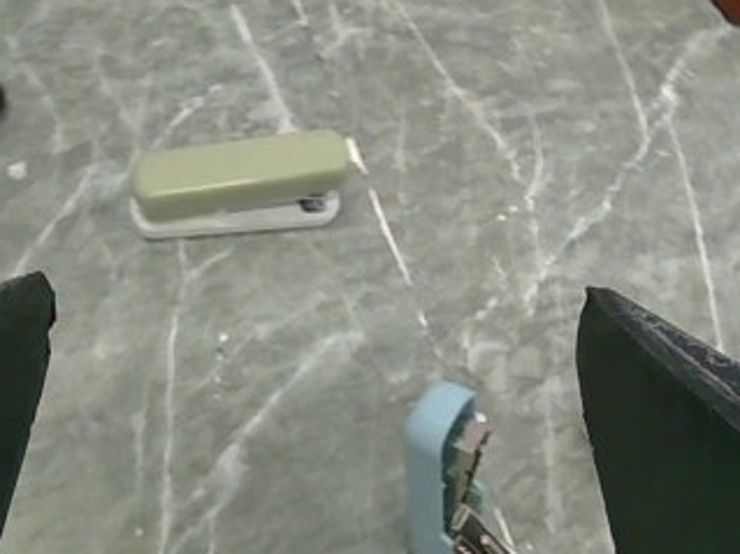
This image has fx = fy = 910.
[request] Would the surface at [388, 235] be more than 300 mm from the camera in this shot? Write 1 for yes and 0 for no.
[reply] 1
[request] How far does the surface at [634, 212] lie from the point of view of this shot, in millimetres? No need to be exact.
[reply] 537 mm from the camera.
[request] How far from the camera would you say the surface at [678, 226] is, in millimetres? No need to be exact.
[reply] Somewhere near 539 mm.
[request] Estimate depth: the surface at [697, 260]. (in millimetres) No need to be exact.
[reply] Its depth is about 529 mm.
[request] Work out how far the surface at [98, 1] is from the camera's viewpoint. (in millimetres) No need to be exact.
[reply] About 513 mm.
